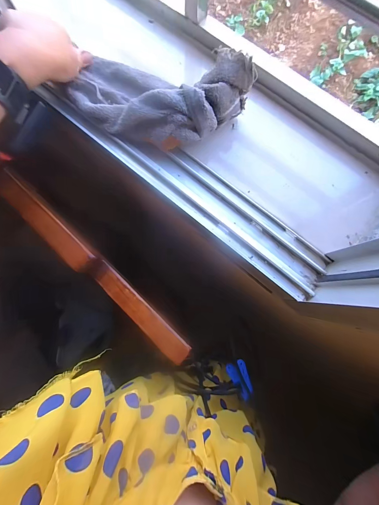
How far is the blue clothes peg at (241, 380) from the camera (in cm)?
38.5
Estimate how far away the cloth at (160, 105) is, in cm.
31.5
